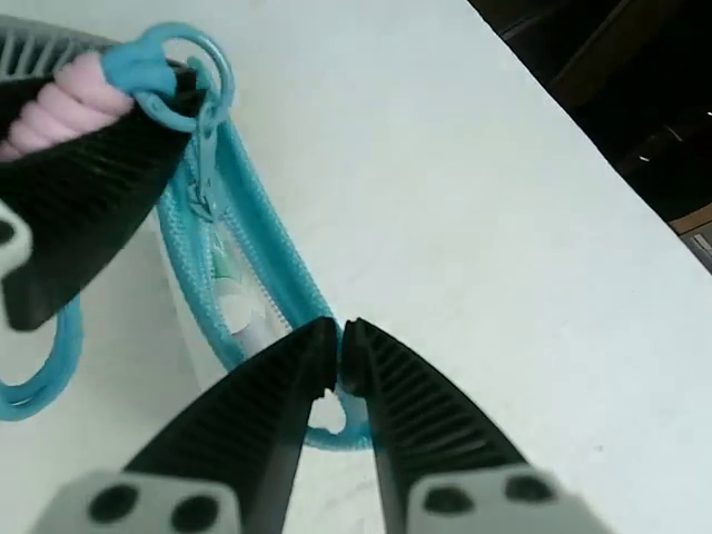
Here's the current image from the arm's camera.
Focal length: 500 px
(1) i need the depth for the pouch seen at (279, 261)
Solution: About 6.1 inches
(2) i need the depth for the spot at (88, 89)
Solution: About 3.9 inches
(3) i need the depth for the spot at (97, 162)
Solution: About 3.9 inches
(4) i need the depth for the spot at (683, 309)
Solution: About 15.2 inches
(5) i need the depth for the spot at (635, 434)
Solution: About 13.9 inches
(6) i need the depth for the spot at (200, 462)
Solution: About 3.4 inches
